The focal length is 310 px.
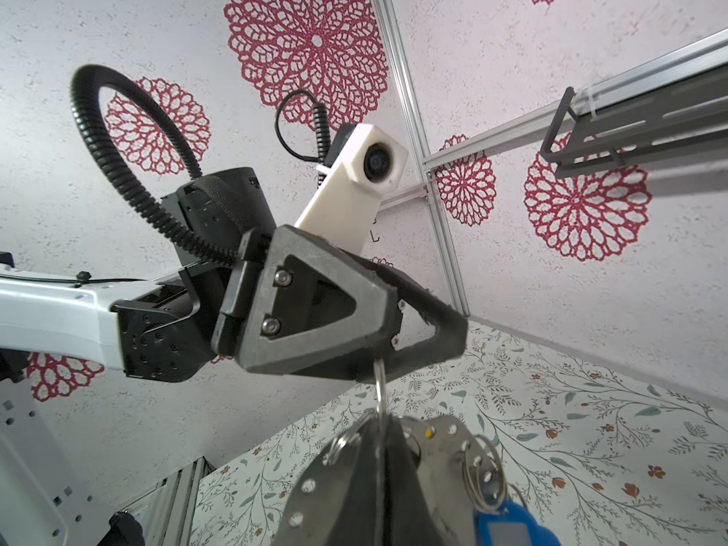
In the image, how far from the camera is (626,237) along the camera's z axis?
0.449m

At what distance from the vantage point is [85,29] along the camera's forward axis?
568 millimetres

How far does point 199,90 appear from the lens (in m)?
0.637

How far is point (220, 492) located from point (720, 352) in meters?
0.827

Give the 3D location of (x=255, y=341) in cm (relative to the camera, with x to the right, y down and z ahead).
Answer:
(-4.7, 2.8, 13.8)

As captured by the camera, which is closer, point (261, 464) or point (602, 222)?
point (602, 222)

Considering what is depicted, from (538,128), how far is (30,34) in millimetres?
864

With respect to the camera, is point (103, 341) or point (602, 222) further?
point (602, 222)

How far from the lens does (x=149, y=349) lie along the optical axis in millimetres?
229

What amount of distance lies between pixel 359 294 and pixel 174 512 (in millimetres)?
699

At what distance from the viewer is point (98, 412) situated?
2.081 ft

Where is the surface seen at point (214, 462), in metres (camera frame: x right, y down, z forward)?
(-0.331, 0.396, 0.719)

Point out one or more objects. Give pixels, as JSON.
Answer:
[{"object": "small split ring", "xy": [380, 383]}, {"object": "keyring", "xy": [342, 442]}, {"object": "blue key", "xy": [513, 525]}]

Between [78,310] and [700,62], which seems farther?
[700,62]

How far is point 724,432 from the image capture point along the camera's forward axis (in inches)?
13.70

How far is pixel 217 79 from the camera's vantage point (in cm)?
64.5

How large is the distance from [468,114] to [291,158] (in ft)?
1.326

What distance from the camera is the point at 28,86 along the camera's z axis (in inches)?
21.77
